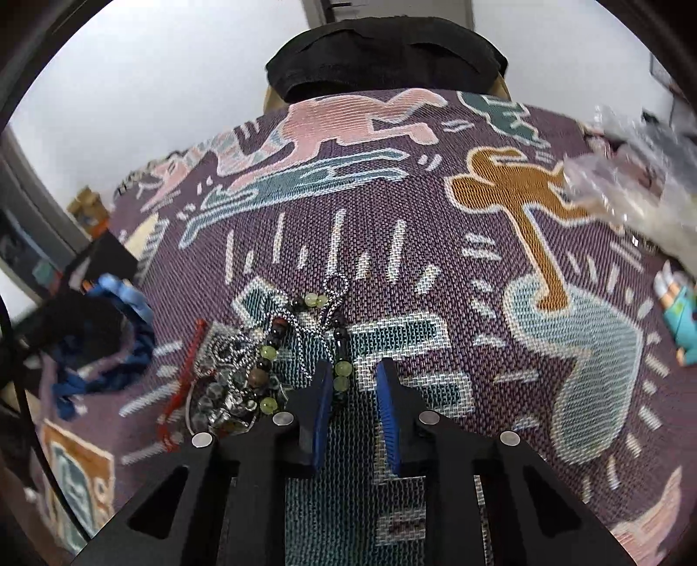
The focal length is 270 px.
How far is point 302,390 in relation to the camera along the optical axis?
0.095 m

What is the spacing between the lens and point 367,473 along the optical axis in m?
0.103

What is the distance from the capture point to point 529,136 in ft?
0.746

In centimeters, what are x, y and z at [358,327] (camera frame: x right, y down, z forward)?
(0.3, 1.5, 14.3)

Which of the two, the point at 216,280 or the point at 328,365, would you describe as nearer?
the point at 328,365

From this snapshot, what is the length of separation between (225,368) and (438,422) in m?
0.118

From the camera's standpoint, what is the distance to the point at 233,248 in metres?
0.197

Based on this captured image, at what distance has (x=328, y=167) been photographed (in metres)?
0.235

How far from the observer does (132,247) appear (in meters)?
0.252

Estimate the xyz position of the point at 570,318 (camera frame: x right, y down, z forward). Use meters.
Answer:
(0.127, 0.011, 0.118)

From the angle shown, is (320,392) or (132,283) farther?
(132,283)

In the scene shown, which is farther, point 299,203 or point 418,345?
point 299,203

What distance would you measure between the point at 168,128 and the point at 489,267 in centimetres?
192.7

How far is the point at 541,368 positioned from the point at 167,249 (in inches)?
12.56

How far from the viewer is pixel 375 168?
0.720ft

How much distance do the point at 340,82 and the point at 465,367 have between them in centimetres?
51.2

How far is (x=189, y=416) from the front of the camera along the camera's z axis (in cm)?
12.8
